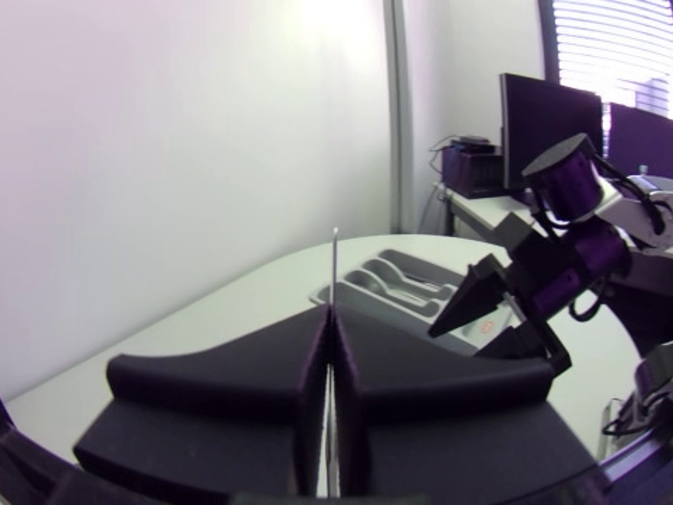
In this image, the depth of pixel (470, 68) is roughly 174 cm.
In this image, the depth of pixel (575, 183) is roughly 20 cm.
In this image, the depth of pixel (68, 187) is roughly 44 cm.
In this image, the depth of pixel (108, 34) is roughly 39 cm.
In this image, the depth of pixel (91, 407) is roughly 40 cm.
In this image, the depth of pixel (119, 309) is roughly 58 cm.
